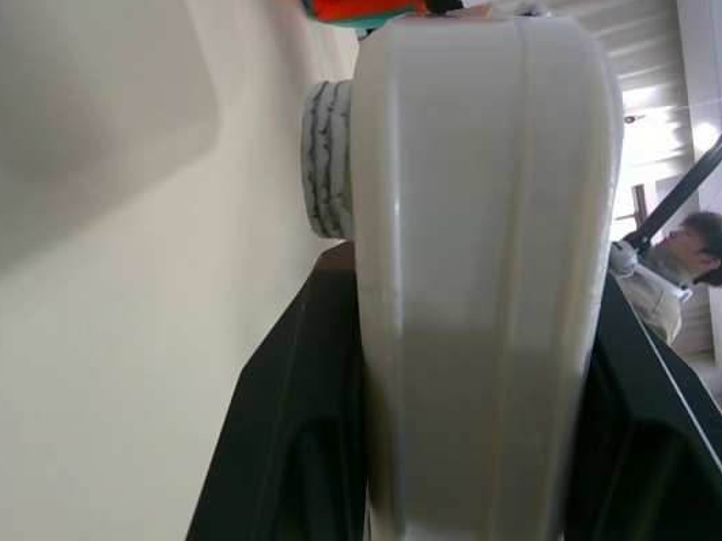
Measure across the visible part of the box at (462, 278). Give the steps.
Physical size ≈ 2.6 cm
Opposite edges: (358, 278), (604, 278)
Apparent size = 604 − 358 = 246 px
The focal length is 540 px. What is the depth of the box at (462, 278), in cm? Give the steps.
Distance = focal length × physical size ÷ apparent size = 540 × 2.6 ÷ 246 = 5.7 cm
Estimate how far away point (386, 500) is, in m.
0.063
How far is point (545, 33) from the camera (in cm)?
5.9
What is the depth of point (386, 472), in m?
0.062
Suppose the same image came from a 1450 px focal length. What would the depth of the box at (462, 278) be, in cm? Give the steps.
Distance = focal length × physical size ÷ apparent size = 1450 × 2.6 ÷ 246 = 15.3 cm
